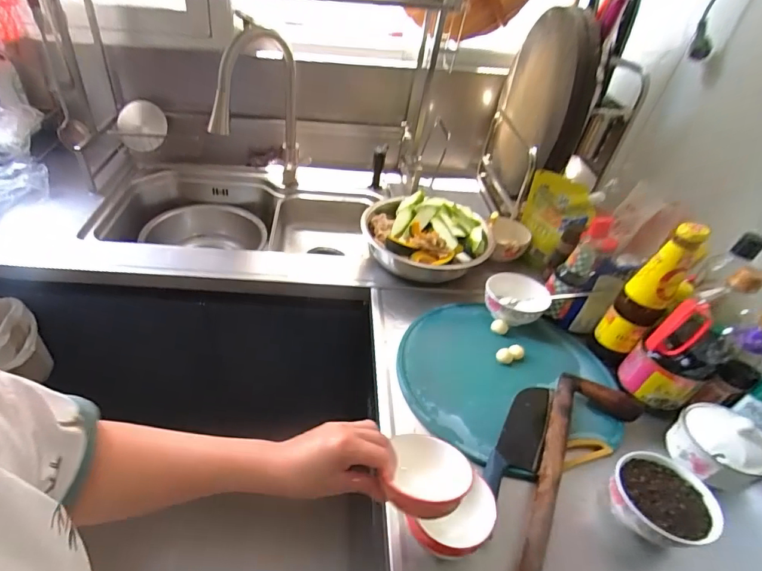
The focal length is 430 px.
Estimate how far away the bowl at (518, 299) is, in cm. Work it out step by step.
Edges: (484, 299), (551, 299)
Actual size ~ 12.9 cm
Size in pixels = 551 - 484 = 67 px
Depth = focal length * actual size / size in pixels = 430 * 12.9 / 67 = 82.8 cm
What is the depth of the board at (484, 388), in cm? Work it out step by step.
Edges: (398, 383), (616, 383)
Actual size ~ 37.6 cm
Size in pixels = 616 - 398 = 218 px
Depth = focal length * actual size / size in pixels = 430 * 37.6 / 218 = 74.2 cm
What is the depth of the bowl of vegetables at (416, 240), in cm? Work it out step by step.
Edges: (362, 236), (493, 237)
Actual size ~ 28.9 cm
Size in pixels = sqrt((493 - 362)**2 + (237 - 236)**2) = 131 px
Depth = focal length * actual size / size in pixels = 430 * 28.9 / 131 = 94.9 cm
